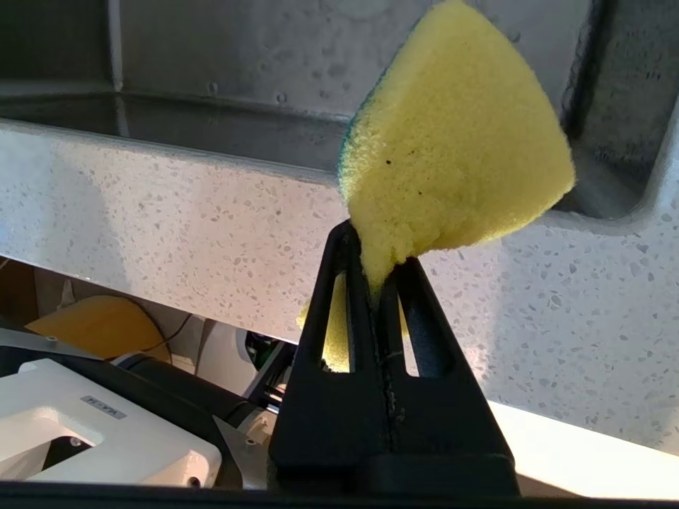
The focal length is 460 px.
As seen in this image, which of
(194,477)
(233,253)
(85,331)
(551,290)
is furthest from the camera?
(85,331)

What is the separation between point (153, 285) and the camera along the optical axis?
0.295 meters

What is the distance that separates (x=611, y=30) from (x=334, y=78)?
221 mm

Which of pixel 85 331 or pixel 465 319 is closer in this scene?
pixel 465 319

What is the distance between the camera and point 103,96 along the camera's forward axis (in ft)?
1.593

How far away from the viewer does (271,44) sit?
43.9 centimetres

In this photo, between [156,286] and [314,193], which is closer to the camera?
[314,193]

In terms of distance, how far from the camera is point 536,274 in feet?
0.697

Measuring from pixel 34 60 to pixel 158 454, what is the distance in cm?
38.6

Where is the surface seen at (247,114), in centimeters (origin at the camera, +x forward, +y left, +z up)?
(43.8, 9.0, 13.5)

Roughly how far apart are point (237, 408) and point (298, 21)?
38.5 centimetres

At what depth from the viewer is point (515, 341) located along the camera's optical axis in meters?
0.224

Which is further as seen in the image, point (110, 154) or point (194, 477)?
point (194, 477)

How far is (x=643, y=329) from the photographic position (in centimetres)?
20.3

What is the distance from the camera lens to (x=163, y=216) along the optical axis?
0.905 ft

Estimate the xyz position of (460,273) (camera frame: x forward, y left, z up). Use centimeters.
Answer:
(22.4, -5.8, -0.9)

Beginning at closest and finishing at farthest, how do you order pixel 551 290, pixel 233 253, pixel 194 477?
1. pixel 551 290
2. pixel 233 253
3. pixel 194 477

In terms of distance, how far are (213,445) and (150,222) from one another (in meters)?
0.193

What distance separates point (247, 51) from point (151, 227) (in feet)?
0.821

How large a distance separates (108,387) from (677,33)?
45.8 centimetres

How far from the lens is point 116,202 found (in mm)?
284

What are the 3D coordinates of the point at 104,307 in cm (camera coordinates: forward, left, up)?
(139.9, 73.9, -16.5)

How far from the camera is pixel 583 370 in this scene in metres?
0.216
